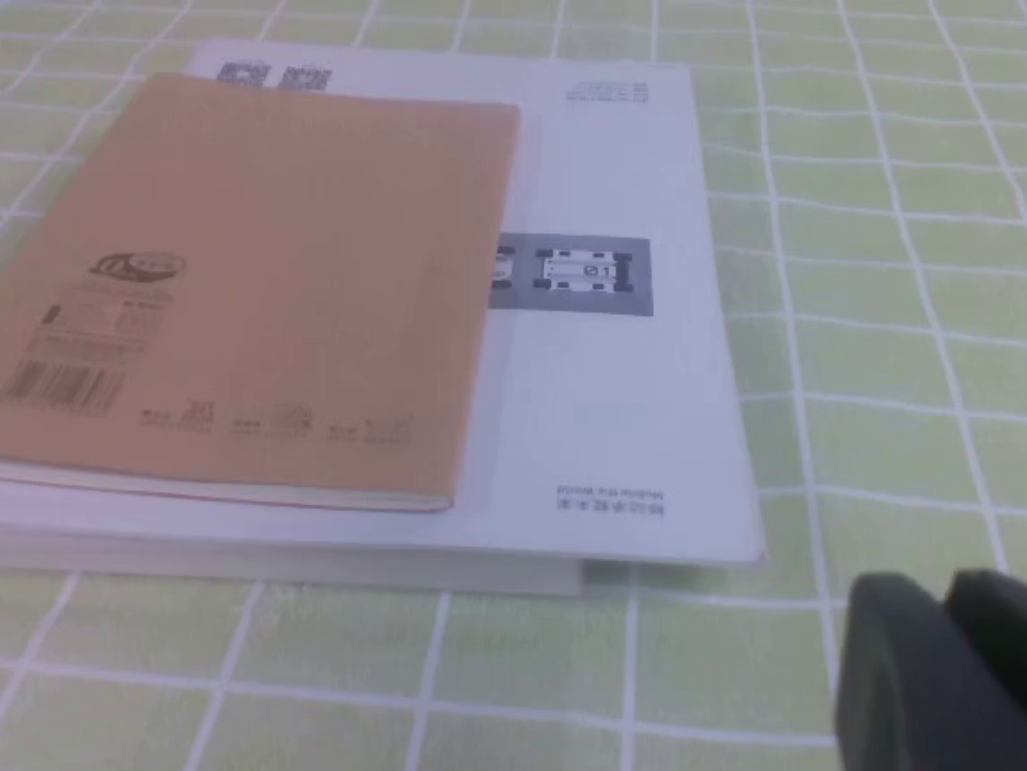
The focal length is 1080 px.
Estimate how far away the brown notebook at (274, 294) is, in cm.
31.7
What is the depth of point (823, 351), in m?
0.350
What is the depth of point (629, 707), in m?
0.252
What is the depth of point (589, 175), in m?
0.394
